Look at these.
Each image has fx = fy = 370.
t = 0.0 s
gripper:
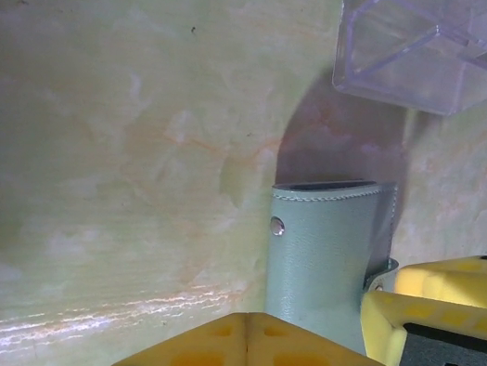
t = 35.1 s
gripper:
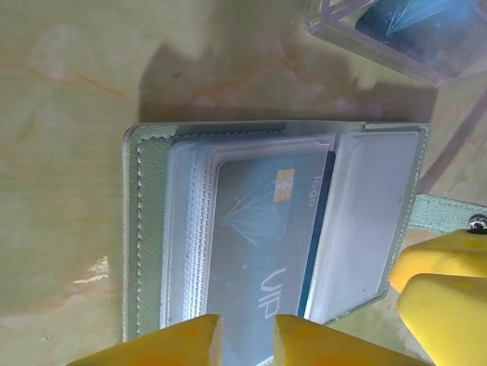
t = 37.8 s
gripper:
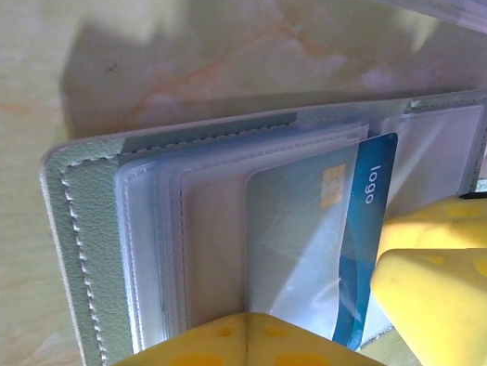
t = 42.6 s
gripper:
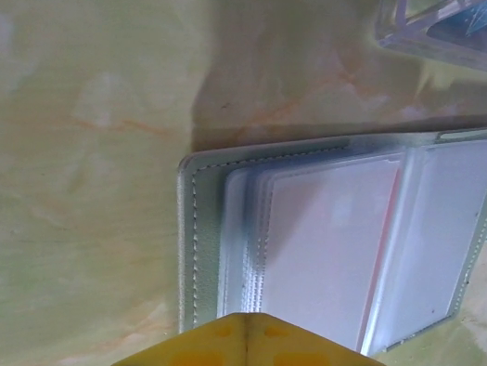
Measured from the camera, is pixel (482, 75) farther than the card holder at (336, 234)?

yes

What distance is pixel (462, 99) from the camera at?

14.5 centimetres

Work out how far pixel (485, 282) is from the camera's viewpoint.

22.0 centimetres

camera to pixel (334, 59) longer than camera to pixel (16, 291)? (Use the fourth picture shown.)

yes

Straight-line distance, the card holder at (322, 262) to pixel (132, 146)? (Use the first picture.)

8.6 centimetres

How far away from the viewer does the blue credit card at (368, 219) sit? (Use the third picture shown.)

11.1 centimetres

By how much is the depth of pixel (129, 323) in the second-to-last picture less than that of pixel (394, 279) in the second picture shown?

5.2 centimetres

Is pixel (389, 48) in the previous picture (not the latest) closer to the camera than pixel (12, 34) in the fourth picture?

no

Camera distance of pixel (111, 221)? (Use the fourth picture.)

8.7 centimetres

